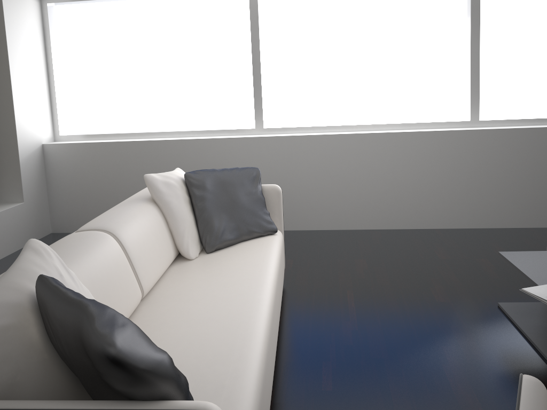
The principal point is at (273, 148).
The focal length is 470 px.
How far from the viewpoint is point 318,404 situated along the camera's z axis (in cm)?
189

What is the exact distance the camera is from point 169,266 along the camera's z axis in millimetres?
2487

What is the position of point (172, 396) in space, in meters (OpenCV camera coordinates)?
(-0.20, 0.50, 0.94)

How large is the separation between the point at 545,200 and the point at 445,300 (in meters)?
1.89

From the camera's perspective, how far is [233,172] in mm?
2968

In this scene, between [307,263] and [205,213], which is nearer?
[205,213]

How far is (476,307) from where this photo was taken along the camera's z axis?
2.65 m

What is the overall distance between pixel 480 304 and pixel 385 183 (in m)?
1.59

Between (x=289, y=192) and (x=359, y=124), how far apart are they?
2.97ft

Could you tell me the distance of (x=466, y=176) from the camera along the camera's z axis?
13.4 ft

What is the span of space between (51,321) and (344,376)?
4.59 ft

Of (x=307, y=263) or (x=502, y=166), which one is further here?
(x=502, y=166)

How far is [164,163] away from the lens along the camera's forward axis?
4.36 meters

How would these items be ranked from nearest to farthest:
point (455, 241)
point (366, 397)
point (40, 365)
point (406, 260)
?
1. point (40, 365)
2. point (366, 397)
3. point (406, 260)
4. point (455, 241)

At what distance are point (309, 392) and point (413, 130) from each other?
2.73 m

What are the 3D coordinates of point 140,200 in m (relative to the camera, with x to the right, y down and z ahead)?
(-0.72, 0.28, 2.55)

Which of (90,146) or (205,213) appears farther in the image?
(90,146)

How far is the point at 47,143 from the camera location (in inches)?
176

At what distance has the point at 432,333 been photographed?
2.39 meters

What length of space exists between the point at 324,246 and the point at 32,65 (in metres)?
3.12

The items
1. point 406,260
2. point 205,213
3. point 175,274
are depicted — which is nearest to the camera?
point 175,274

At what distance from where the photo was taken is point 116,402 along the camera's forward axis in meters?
0.92

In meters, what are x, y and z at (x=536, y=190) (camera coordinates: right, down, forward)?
(2.25, 0.36, 4.03)
